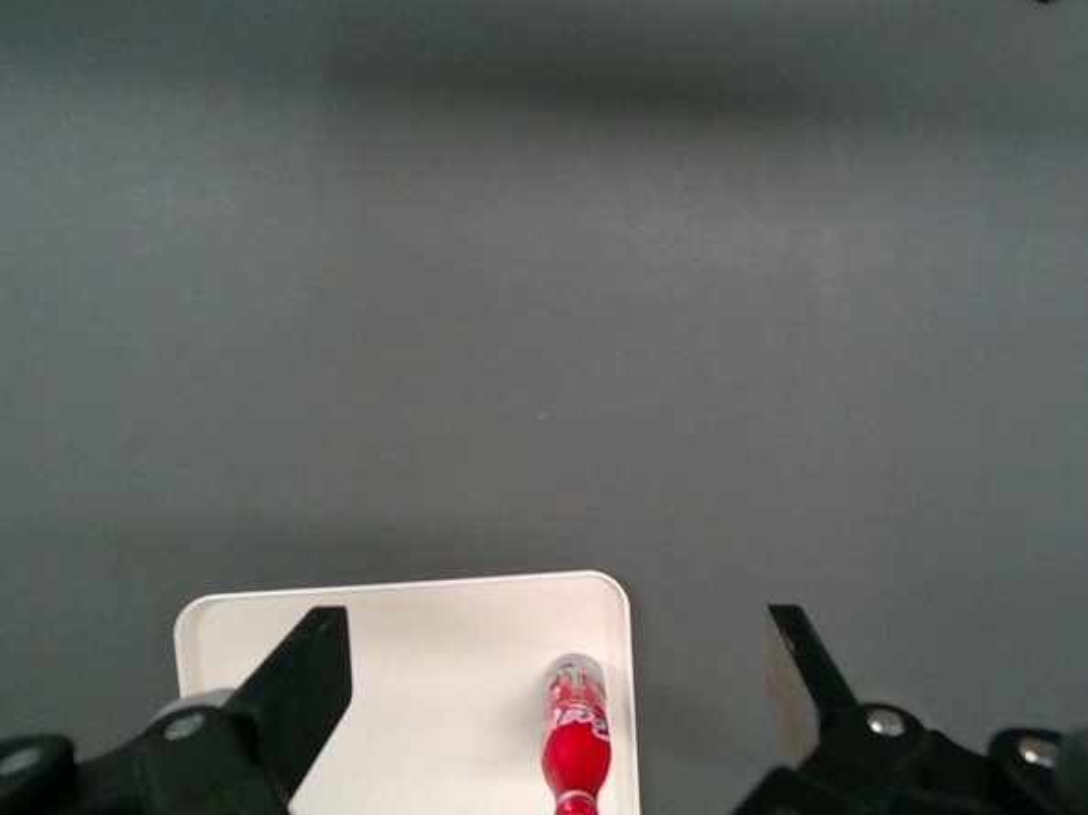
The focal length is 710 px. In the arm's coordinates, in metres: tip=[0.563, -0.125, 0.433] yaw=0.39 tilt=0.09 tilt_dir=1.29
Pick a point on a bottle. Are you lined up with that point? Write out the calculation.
Bottle: at (576, 746)
Going straight down, the gripper lands at: (557, 410)
Error right in the picture ≈ 0.008 m
Error up in the picture ≈ -0.214 m
Picture right, in the arm's axes = (cos(yaw), sin(yaw)) = (cos(0.39), sin(0.39)) = (0.925, 0.380)
Picture up, in the arm's axes = (-sin(yaw), cos(yaw)) = (-0.380, 0.925)
Move = error right × picture right + error up × picture up = 0.008 × (0.925, 0.380) + (-0.214) × (-0.380, 0.925) = (0.089, -0.195) m
Goal = tip + move = (0.563, -0.125) + (0.089, -0.195) = (0.652, -0.320) m
Length of the move = √(0.089² + (-0.195)²) = 0.214 m
Lined up (within 0.02 m)? 0.214 ≥ 0.02, so no
